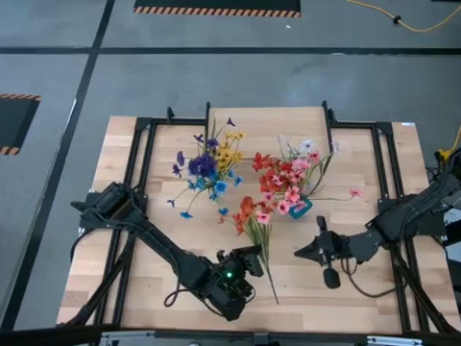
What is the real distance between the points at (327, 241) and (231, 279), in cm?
25.9
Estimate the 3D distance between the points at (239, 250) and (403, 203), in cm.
49.6
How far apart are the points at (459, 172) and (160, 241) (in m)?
0.71
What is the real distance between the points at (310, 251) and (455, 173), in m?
0.41
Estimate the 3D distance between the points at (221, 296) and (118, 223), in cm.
27.6
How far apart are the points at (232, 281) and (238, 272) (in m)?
0.03
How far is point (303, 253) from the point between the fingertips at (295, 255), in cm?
2.2
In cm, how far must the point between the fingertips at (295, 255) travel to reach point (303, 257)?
2.5
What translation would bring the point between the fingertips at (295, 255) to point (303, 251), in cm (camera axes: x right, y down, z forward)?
2.2, -1.4, -1.2
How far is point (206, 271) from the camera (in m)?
0.71
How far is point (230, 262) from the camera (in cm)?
79.0
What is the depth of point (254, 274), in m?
0.75
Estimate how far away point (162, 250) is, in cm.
67.3
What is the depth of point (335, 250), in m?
0.74
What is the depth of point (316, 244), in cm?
81.2
